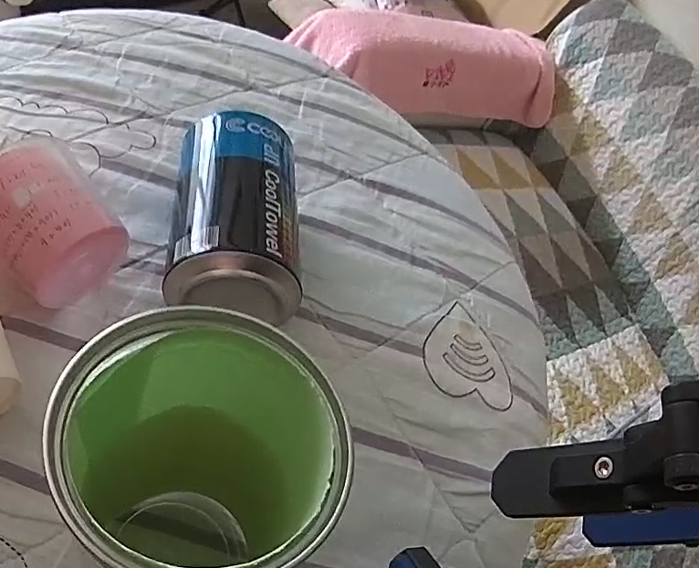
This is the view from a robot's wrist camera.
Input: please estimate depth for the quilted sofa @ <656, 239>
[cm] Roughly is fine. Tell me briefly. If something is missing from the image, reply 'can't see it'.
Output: Close to 104 centimeters.
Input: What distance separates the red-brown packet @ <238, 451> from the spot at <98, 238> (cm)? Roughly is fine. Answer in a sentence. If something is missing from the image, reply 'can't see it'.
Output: can't see it
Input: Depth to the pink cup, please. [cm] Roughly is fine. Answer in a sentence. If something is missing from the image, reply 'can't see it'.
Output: It's about 22 centimeters away.
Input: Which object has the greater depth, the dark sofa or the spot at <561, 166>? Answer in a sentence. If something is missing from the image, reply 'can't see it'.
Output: can't see it
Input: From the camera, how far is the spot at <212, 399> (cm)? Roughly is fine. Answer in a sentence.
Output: I'd estimate 14 centimeters.
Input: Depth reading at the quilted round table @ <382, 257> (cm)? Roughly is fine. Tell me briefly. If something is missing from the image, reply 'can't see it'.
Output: 34 centimeters or so.
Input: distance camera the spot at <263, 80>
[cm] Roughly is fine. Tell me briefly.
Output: About 42 centimeters.
